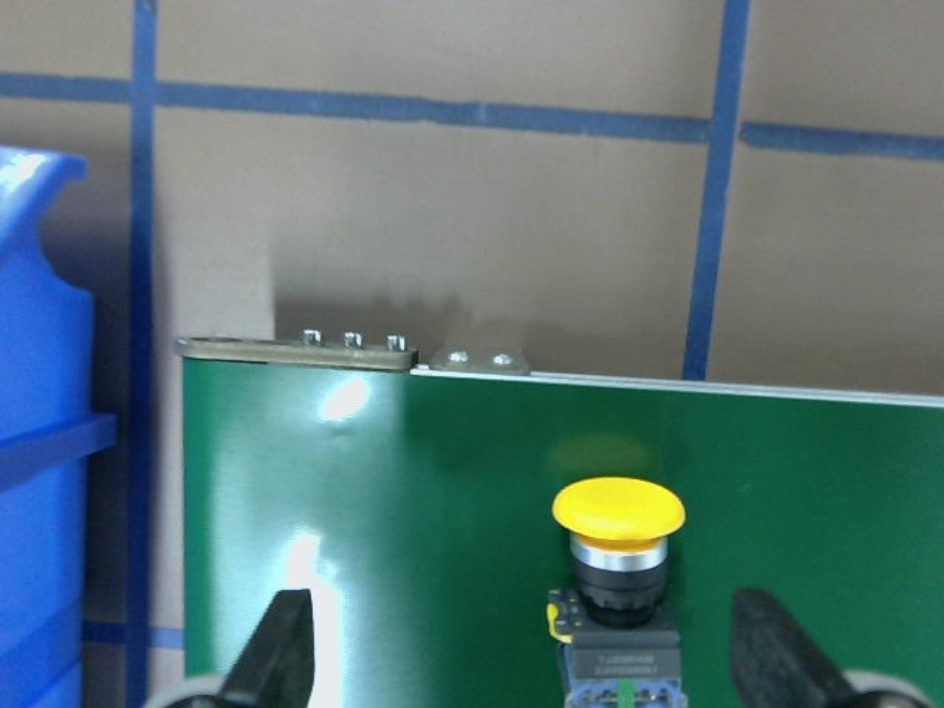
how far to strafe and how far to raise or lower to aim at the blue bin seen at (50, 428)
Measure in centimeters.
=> left by 17.7 centimeters / up by 1.8 centimeters
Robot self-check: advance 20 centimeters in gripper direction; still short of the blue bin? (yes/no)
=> no
